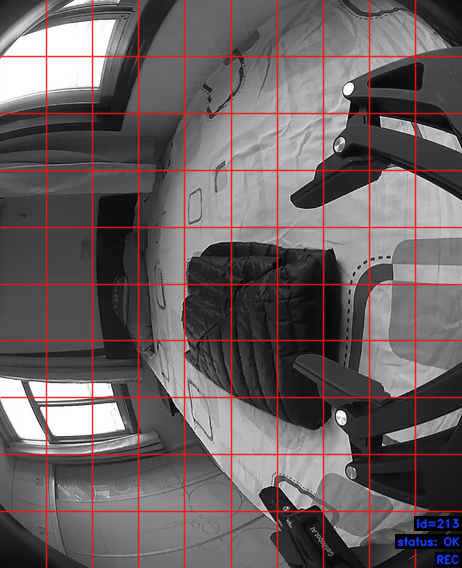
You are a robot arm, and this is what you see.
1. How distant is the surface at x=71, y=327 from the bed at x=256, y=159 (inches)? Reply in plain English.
The vector from the bed at x=256, y=159 to the surface at x=71, y=327 has a length of 80.0 inches.
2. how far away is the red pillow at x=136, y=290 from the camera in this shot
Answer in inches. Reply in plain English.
The red pillow at x=136, y=290 has a depth from the camera of 54.3 inches.
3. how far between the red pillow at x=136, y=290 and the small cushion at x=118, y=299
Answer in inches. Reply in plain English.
The direct distance between the red pillow at x=136, y=290 and the small cushion at x=118, y=299 works out to 8.2 inches.
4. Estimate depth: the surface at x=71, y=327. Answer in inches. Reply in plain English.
The z-distance from the camera to the surface at x=71, y=327 is 59.6 inches.
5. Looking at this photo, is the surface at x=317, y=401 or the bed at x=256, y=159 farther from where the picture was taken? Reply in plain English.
Of the surface at x=317, y=401 and the bed at x=256, y=159, the camera is farther from the bed at x=256, y=159.
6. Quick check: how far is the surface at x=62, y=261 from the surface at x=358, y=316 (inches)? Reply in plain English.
The distance separating the surface at x=62, y=261 and the surface at x=358, y=316 is roughly 83.8 inches.
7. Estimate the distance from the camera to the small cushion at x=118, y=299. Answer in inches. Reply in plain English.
In this image, the depth of the small cushion at x=118, y=299 is roughly 56.4 inches.
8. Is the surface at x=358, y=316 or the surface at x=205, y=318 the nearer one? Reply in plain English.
Checking the surface at x=358, y=316 against the surface at x=205, y=318, the one with less depth is the surface at x=358, y=316.
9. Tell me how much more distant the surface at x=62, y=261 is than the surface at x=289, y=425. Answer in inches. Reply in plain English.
Along the optical axis, the surface at x=62, y=261 is offset behind the surface at x=289, y=425 by 44.6 inches.
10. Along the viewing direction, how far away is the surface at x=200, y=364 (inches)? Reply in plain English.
From the lens, the surface at x=200, y=364 is about 18.8 inches away.
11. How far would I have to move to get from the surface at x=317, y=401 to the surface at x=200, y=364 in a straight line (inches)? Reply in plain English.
In the real scene, the surface at x=317, y=401 and the surface at x=200, y=364 are separated by 12.0 inches, point to point.
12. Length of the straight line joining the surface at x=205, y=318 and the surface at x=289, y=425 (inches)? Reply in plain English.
A string stretched from the surface at x=205, y=318 to the surface at x=289, y=425 would measure 10.8 inches.
